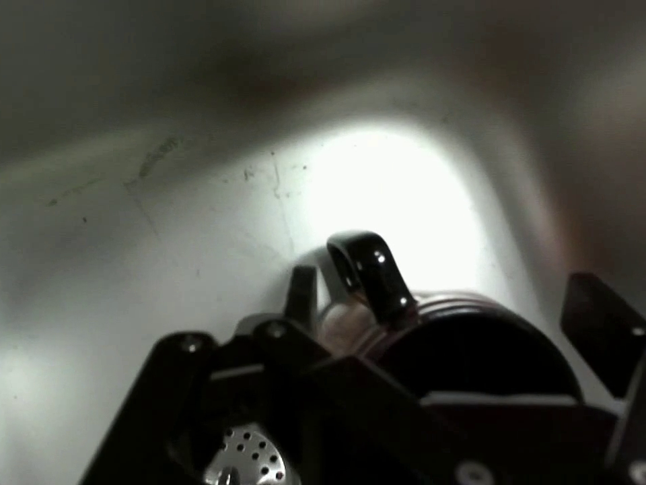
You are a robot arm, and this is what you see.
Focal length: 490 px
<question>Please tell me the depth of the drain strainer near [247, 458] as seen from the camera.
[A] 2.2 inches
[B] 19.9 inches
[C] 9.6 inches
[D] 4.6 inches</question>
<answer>[C] 9.6 inches</answer>
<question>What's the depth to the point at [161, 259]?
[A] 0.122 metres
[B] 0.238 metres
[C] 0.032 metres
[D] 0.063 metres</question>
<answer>[B] 0.238 metres</answer>
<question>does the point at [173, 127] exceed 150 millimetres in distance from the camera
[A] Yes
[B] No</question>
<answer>[A] Yes</answer>
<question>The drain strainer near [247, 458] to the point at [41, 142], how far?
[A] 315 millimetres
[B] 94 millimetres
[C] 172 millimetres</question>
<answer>[C] 172 millimetres</answer>
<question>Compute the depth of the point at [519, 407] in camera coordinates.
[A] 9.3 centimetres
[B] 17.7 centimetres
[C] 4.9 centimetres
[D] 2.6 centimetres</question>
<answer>[A] 9.3 centimetres</answer>
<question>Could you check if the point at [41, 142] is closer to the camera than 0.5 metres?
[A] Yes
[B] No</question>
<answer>[A] Yes</answer>
